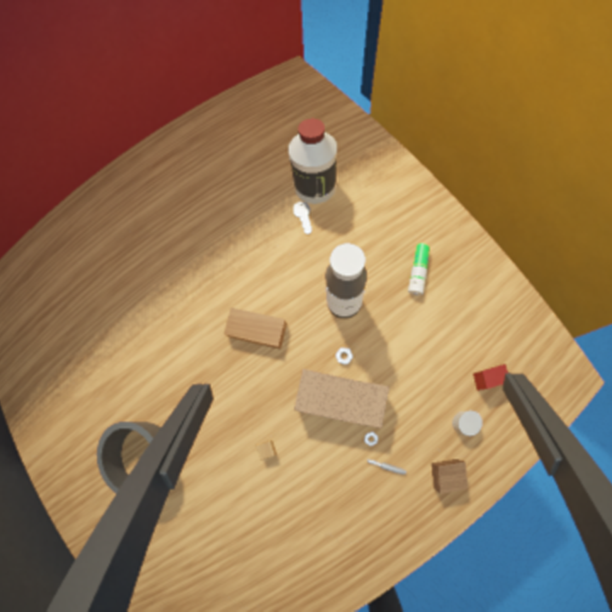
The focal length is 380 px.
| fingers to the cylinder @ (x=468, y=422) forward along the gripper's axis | 21.2 centimeters |
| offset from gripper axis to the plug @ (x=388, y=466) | Right 3.8 centimeters and down 25.5 centimeters |
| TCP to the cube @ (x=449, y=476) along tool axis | 16.8 centimeters |
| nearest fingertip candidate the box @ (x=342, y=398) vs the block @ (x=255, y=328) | The box |
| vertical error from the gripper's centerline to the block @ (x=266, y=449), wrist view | Down 22.9 centimeters |
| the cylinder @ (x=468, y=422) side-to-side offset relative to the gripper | Right 12.9 centimeters |
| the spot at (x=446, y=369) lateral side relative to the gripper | Right |
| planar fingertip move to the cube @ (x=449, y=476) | Right 10.4 centimeters and down 25.1 centimeters |
